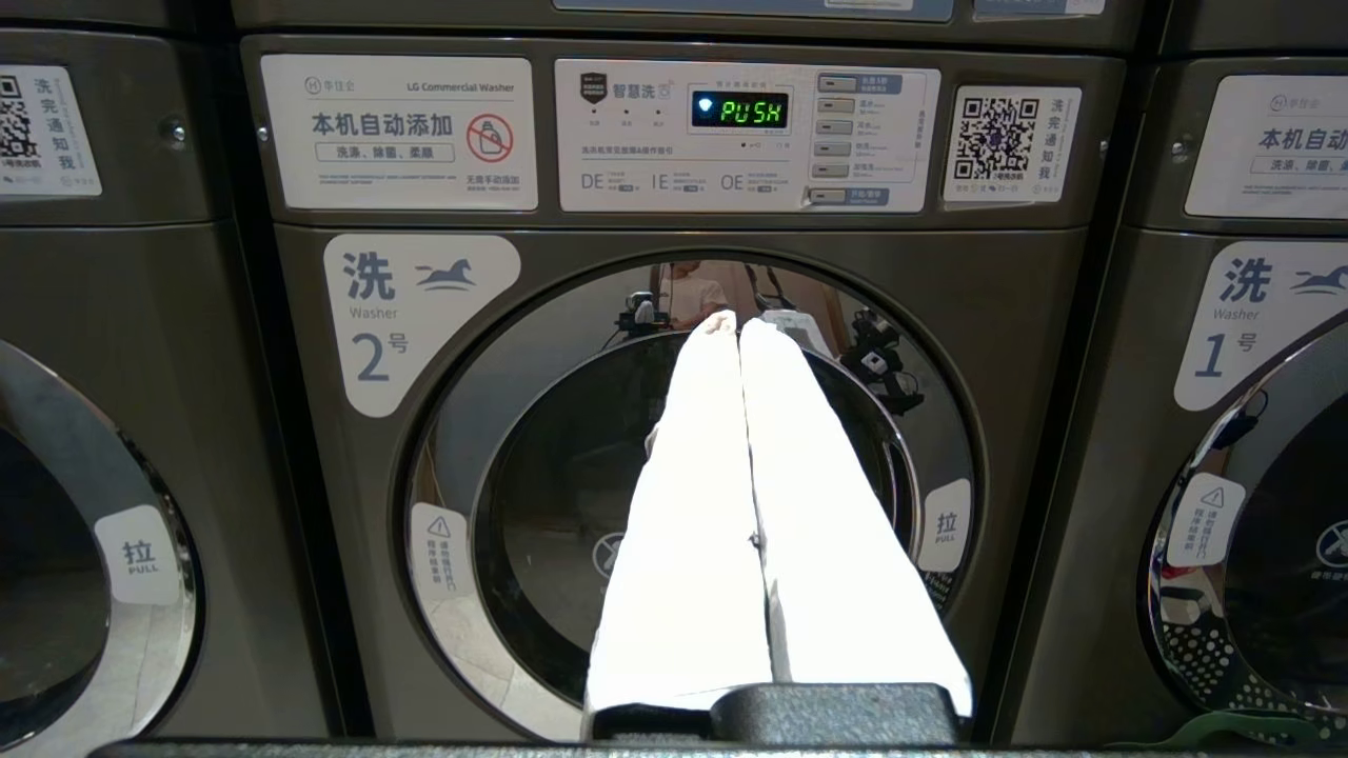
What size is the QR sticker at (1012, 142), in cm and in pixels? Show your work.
Physical span ≈ 8.4 cm
Edges: (1011, 201), (1013, 87)
Span in the image = √((1013 − 1011)² + (201 − 87)²) = 114 px
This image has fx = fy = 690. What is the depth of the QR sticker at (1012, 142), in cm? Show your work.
Depth = focal length × physical span / span in the image = 690 × 8.4 / 114 = 50.8 cm
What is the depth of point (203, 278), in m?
0.553
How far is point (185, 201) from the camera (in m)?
0.530
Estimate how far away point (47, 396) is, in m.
0.570
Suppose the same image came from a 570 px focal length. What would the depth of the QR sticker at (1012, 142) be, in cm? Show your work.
Depth = focal length × physical span / span in the image = 570 × 8.4 / 114 = 42.0 cm
